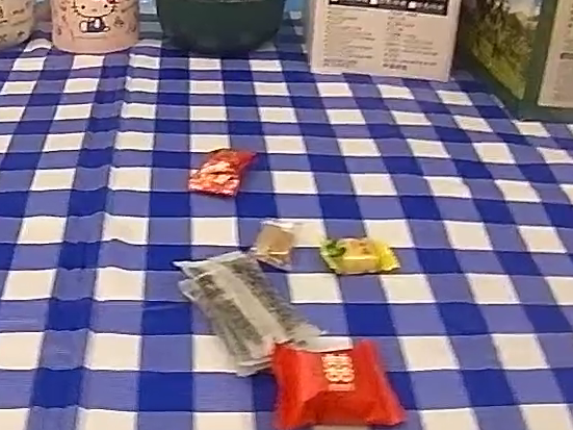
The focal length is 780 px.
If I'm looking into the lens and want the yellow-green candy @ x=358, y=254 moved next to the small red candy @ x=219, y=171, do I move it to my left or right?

right

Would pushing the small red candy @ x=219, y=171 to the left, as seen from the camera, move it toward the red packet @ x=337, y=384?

no

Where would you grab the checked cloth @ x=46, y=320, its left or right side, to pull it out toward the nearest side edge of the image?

left

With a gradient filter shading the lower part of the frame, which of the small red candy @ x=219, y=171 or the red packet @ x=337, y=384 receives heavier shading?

the red packet

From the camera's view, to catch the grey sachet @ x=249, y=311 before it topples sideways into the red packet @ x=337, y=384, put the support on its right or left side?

right

